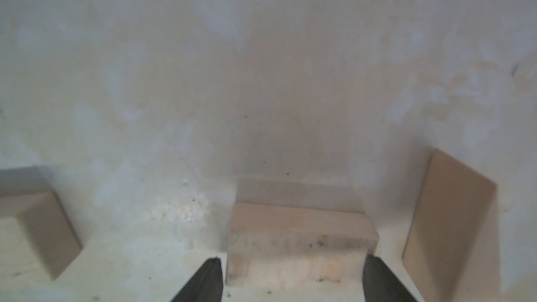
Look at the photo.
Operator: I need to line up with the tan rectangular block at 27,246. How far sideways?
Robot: 9.2 centimeters to the left
